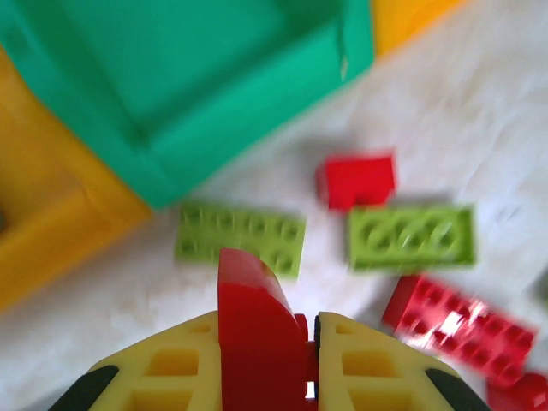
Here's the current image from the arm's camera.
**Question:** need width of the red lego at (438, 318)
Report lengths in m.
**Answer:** 0.03 m.

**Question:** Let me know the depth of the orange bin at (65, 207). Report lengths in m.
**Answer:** 0.13 m.

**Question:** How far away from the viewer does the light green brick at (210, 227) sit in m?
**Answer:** 0.17 m.

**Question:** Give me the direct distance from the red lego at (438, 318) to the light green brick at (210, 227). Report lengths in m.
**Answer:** 0.12 m.

